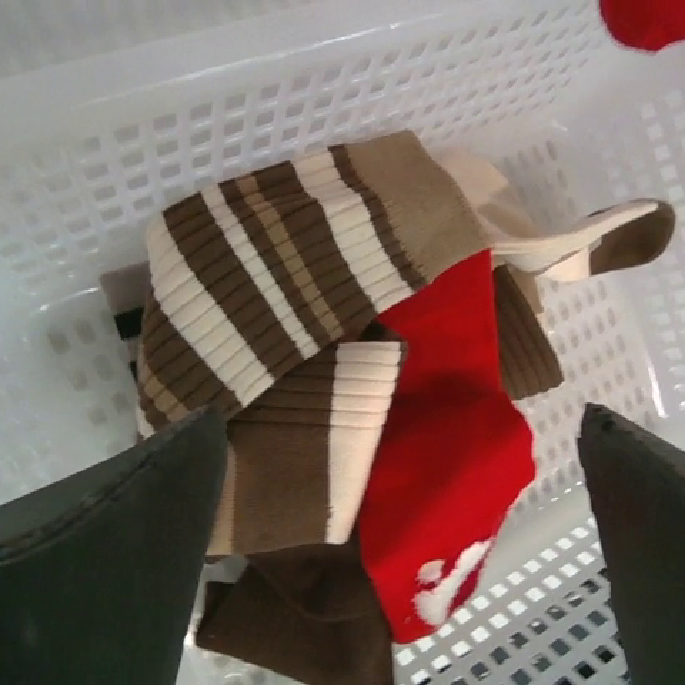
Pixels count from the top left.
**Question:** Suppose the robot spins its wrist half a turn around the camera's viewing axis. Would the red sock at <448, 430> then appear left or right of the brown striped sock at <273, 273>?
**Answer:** left

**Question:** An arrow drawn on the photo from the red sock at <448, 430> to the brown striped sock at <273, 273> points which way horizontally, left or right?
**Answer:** left

